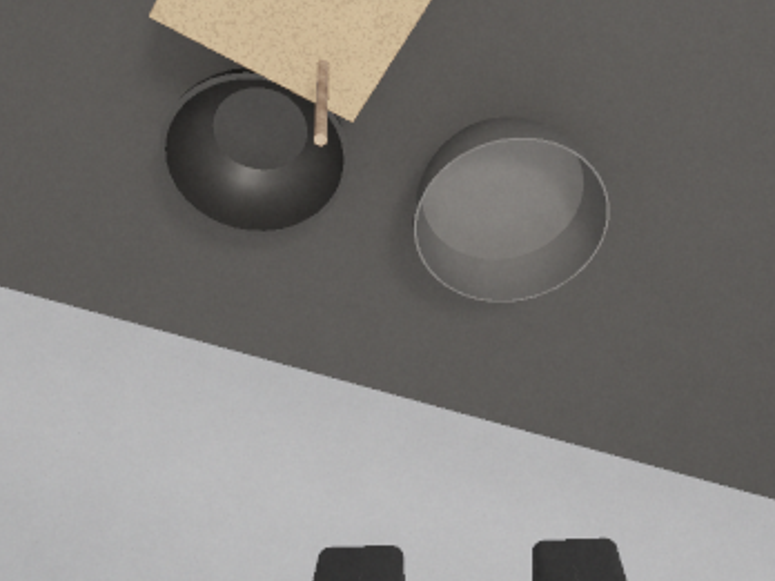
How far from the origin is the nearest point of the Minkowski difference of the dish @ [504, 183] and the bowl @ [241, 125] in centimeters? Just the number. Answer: 3.9
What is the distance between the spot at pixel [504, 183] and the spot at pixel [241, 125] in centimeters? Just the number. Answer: 14.6
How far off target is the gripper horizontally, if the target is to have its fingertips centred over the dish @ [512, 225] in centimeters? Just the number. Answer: 17.5
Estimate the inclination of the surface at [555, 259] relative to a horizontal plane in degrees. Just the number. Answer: 79
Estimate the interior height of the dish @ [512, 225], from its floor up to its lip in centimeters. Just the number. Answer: 3.3
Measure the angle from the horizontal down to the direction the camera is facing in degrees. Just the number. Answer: 52
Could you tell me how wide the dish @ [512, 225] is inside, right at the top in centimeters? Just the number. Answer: 10.4
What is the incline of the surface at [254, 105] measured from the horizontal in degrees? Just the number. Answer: 0
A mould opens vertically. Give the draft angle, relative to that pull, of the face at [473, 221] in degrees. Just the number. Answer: 90
